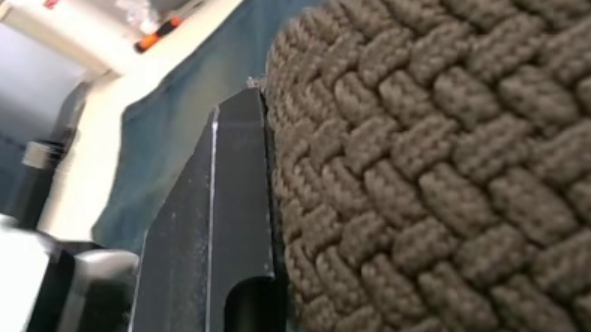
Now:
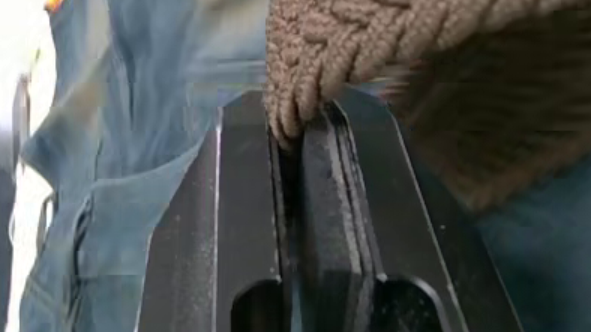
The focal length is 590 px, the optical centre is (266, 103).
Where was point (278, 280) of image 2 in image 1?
on the gripper
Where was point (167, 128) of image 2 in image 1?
hidden
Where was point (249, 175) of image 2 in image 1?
on the gripper
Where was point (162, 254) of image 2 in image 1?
on the gripper
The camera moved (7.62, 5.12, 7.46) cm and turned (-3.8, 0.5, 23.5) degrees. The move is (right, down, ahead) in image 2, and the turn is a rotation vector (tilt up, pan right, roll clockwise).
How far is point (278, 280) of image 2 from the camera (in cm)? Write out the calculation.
In image 1: it moves with the camera, so can't triangulate
Estimated depth ≈ 6.0 cm
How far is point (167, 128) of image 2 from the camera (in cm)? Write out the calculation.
In image 1: hidden, so can't triangulate
Estimated depth ≈ 26.5 cm
